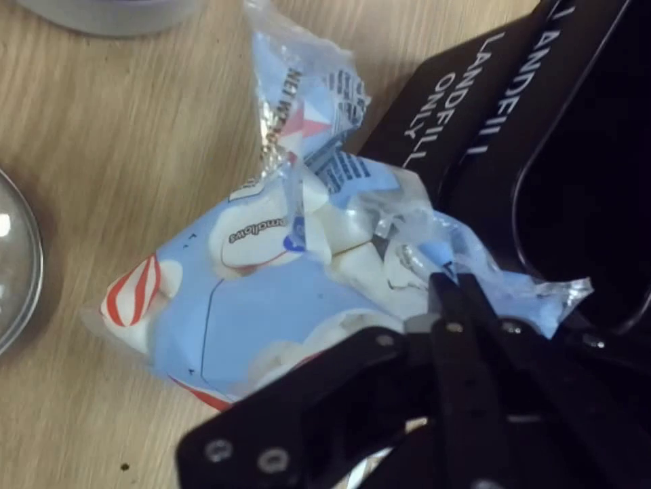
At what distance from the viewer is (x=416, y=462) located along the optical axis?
0.084m

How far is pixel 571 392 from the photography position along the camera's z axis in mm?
91

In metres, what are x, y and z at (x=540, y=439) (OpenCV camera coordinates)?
(0.039, 0.036, 0.088)

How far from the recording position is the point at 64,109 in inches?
13.13

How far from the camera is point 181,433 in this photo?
1.280 feet

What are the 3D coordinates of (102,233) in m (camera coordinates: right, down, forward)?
(-0.150, -0.007, 0.351)

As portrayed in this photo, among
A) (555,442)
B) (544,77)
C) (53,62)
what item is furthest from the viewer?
(53,62)

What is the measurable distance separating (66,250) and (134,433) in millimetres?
141

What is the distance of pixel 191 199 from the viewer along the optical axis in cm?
37.2

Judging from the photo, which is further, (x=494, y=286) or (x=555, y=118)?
(x=555, y=118)

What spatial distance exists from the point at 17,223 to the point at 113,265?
6.0 centimetres

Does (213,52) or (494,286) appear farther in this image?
(213,52)

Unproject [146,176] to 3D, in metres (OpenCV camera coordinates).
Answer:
(-0.123, -0.047, 0.358)

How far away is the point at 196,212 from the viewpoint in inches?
14.78

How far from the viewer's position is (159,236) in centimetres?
36.7

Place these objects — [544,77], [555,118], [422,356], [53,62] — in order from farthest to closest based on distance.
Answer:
[53,62] > [544,77] > [555,118] > [422,356]

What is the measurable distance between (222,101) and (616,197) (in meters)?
0.278

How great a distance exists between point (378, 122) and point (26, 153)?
9.99 inches

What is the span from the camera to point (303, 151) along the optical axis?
0.184 metres

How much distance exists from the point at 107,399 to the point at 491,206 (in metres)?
0.300

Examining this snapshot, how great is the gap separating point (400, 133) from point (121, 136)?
0.190 metres

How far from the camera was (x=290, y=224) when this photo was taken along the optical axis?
186 millimetres
